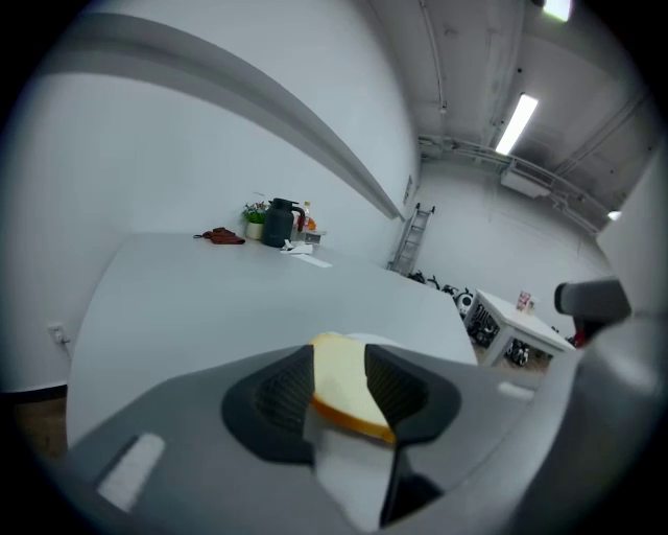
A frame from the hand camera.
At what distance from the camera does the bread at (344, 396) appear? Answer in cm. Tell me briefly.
The bread at (344, 396) lies at roughly 13.0 centimetres from the camera.
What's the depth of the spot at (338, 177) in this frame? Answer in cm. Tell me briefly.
Along the camera's viewing axis, the spot at (338, 177) is 120.5 centimetres out.
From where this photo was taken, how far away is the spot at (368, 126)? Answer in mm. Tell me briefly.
From the lens, the spot at (368, 126) is about 1028 millimetres away.
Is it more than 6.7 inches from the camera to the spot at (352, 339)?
Yes
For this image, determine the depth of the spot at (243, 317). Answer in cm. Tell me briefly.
Looking through the camera, the spot at (243, 317) is about 20.9 centimetres away.
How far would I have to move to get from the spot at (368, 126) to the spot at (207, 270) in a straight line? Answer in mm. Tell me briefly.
A string stretched from the spot at (368, 126) to the spot at (207, 270) would measure 1482 millimetres.
